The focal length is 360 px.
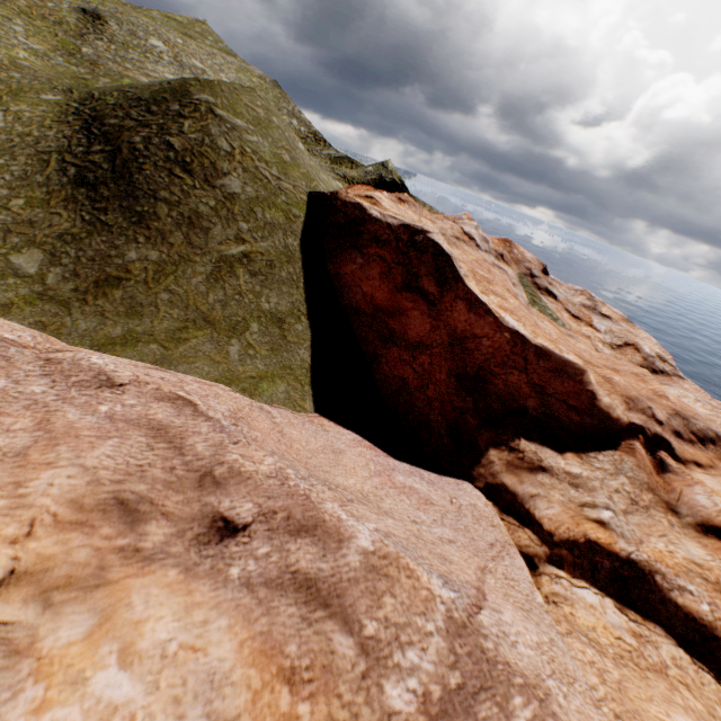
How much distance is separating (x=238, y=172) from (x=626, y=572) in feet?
95.7

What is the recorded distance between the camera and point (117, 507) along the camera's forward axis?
404 inches

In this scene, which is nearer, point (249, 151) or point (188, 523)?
point (188, 523)

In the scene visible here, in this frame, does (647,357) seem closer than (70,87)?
No

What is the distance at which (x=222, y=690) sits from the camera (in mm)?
8188

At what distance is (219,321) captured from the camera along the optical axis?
18531 millimetres

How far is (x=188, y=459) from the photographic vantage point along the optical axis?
39.4 feet

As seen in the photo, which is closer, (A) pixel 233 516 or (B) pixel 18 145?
(A) pixel 233 516

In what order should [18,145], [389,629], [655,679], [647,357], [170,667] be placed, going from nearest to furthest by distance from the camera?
[170,667] < [389,629] < [655,679] < [18,145] < [647,357]

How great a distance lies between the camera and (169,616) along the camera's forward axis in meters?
9.01

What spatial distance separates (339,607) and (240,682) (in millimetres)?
2689

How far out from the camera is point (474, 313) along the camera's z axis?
20344 millimetres

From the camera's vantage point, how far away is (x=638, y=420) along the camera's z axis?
2256 cm

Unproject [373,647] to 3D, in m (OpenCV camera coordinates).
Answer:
(0.33, 7.24, 9.10)

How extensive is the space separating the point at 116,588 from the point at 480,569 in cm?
1145

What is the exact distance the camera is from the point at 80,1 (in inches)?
1725

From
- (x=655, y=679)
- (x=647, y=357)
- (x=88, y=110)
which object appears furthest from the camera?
(x=647, y=357)

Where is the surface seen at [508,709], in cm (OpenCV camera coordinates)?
(357, 841, 870)

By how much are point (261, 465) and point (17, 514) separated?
249 inches

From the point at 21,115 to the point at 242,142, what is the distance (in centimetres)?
1263

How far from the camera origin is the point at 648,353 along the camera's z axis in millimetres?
34625

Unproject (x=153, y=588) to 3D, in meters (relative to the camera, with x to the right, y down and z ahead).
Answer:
(-5.38, 5.93, 9.38)

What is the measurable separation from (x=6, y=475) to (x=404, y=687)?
38.4 feet
